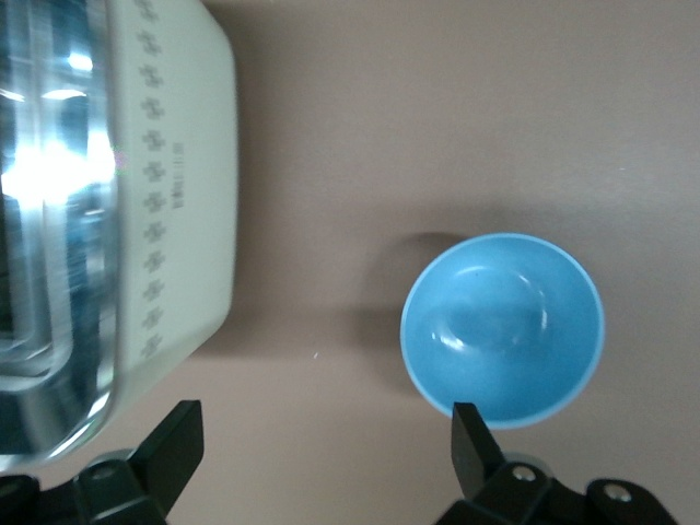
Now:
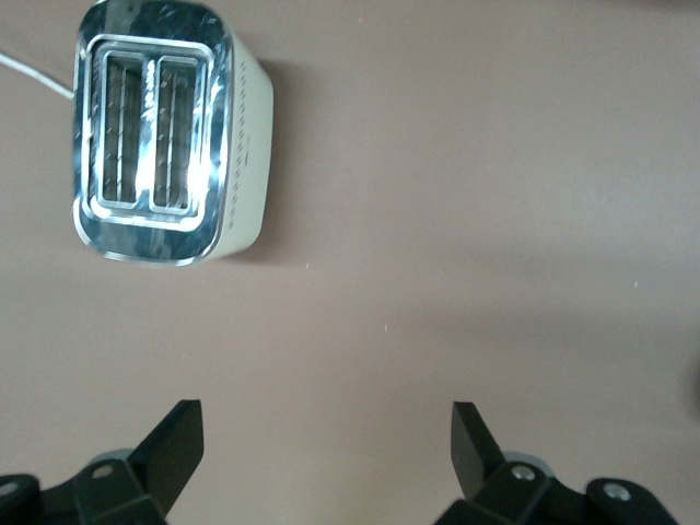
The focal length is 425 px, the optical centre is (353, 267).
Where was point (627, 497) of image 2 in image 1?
on the gripper
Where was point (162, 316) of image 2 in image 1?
[80, 453]
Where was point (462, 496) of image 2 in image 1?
on the gripper
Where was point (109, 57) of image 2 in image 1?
out of view
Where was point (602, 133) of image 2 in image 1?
out of view
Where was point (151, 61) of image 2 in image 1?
out of view
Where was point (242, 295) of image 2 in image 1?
[211, 411]
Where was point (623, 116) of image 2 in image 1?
out of view
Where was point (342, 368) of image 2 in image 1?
[389, 514]
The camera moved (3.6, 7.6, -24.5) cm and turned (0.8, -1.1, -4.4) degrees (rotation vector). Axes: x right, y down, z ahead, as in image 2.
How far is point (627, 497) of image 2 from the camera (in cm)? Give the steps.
Match in image 1: it moves with the camera, so can't triangulate
Estimated depth ~ 9.3 cm
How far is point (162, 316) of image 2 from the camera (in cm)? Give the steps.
Match in image 1: (80, 453)
Lens distortion: small
Corrected for the turn = (80, 453) rotated by (-0.8, 1.1, 4.4) degrees = (76, 437)
Parallax in y = 437 - 316 = 121 px
Pixels from centre = 437 - 267 = 170 px
Depth = (focal length * move down - pixels from centre * move ahead) / parallax = (425 * 7.6 - 170 * (-24.5)) / 121 = (3230 - (-4165)) / 121 = 7395 / 121 = 61.1 cm
